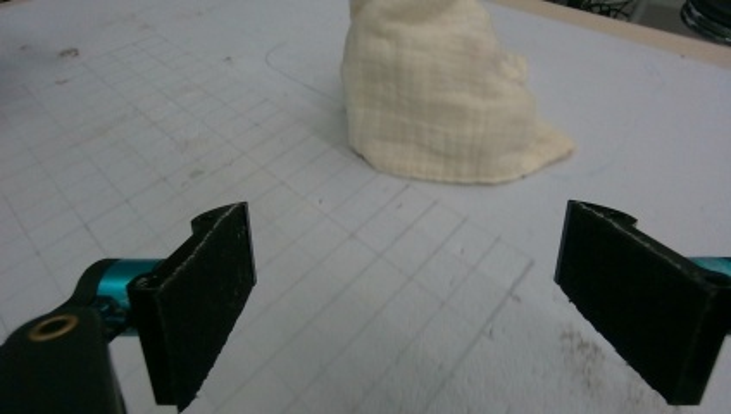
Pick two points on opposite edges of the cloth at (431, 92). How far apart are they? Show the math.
Real size ≈ 10.9 cm
Opposite edges: (343, 92), (530, 92)
Apparent size = 530 − 343 = 187 px
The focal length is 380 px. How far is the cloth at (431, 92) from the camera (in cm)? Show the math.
Depth = focal length × real size ÷ apparent size = 380 × 10.9 ÷ 187 = 22.1 cm
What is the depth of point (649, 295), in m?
0.07
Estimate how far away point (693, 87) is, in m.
0.28
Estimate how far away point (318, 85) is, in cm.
29.2
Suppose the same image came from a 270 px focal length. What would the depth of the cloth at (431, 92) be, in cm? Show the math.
Depth = focal length × real size ÷ apparent size = 270 × 10.9 ÷ 187 = 15.7 cm
